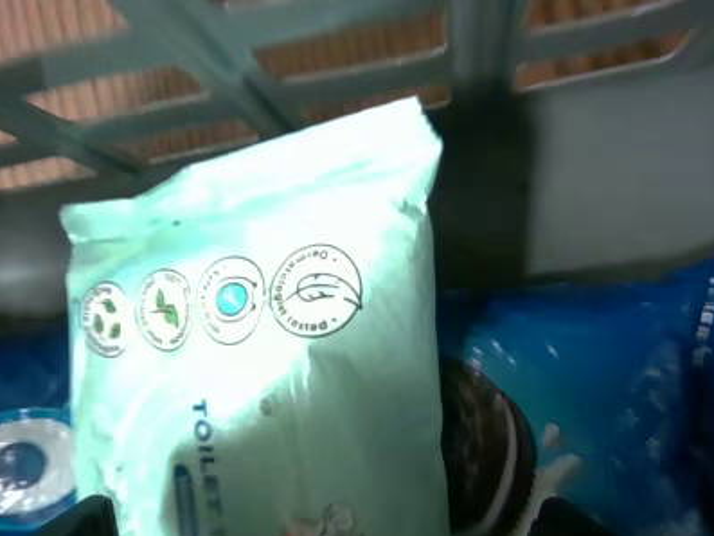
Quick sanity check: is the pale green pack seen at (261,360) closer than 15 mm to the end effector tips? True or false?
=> false
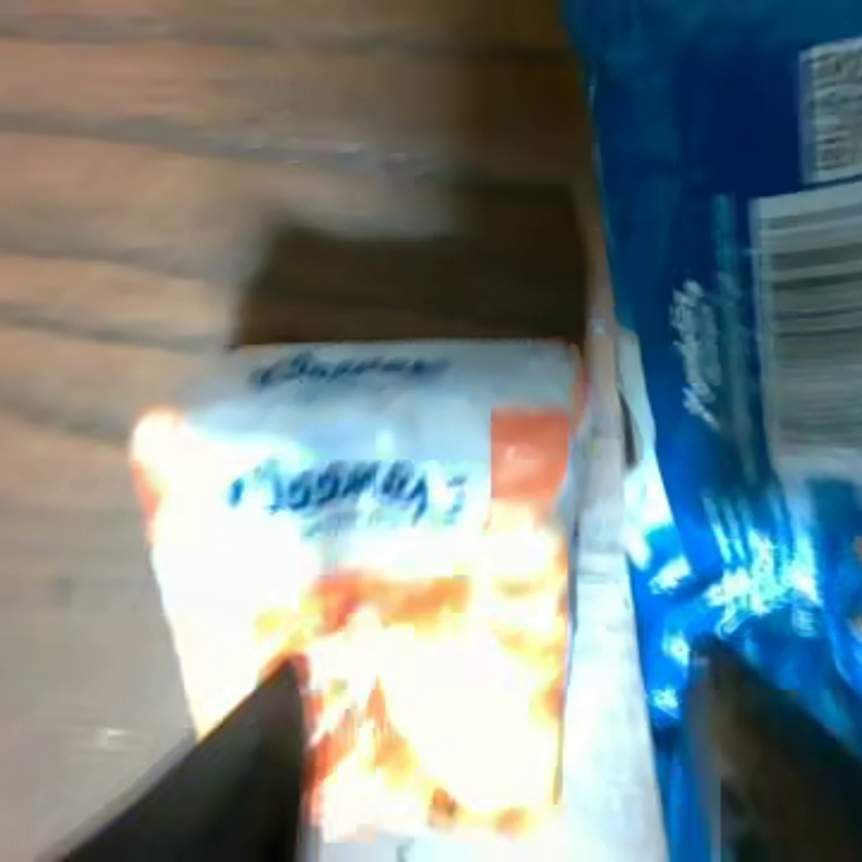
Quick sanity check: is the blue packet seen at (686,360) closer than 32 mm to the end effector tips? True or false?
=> false
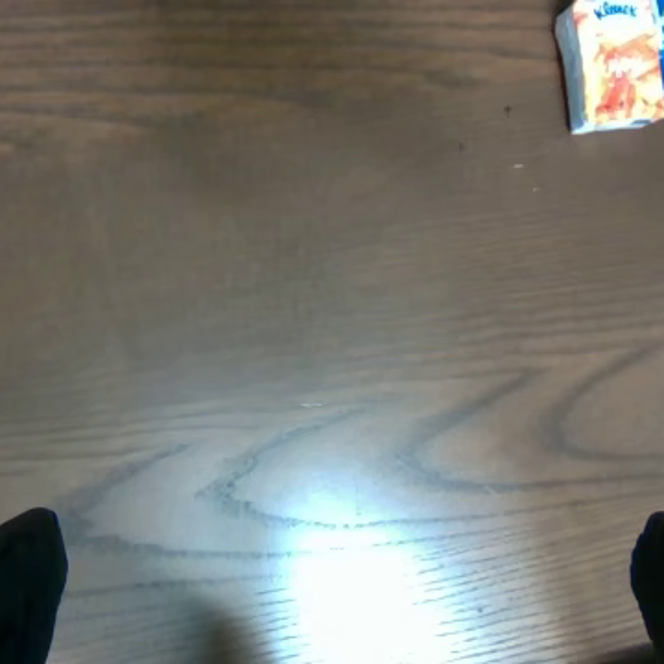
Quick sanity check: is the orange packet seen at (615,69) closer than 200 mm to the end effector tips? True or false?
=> false
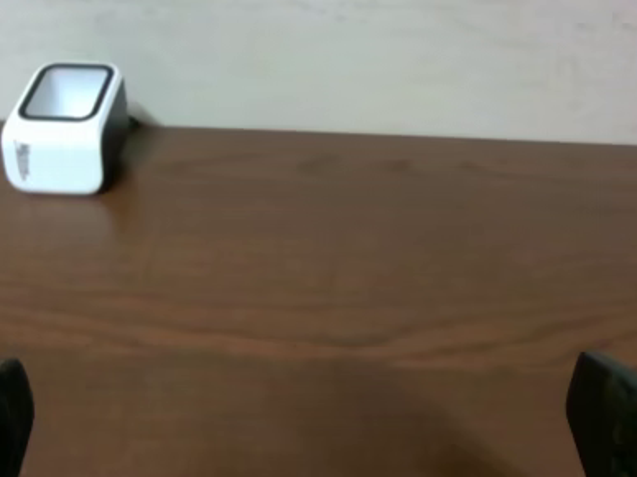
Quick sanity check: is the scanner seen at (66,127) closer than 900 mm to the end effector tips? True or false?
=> true
